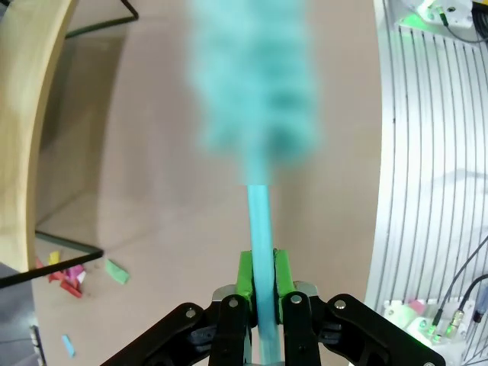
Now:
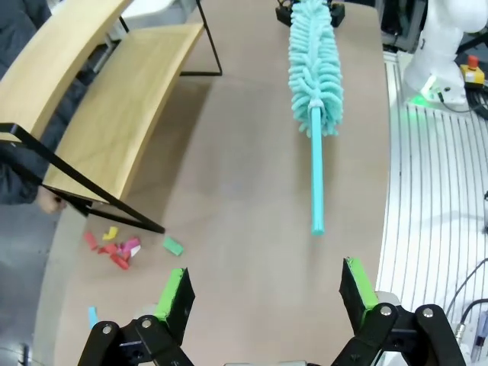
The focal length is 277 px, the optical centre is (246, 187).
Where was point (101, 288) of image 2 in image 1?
[64, 317]
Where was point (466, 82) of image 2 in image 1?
[474, 3]
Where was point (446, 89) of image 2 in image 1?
[450, 9]
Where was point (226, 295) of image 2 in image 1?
hidden
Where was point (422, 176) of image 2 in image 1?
[422, 124]
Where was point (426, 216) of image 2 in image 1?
[426, 177]
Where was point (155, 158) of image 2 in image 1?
[74, 158]
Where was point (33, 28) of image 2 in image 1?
out of view
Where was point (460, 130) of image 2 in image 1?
[466, 62]
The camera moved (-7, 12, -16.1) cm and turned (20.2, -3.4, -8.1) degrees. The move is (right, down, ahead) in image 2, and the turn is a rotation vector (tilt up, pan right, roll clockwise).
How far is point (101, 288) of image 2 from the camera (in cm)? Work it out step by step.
Same point in image 1: (64, 317)
Lens distortion: too large to triangulate
Estimated depth ~ 48.1 cm
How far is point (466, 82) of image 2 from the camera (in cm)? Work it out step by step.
Same point in image 1: (474, 3)
Lens distortion: too large to triangulate
Estimated depth ~ 65.7 cm
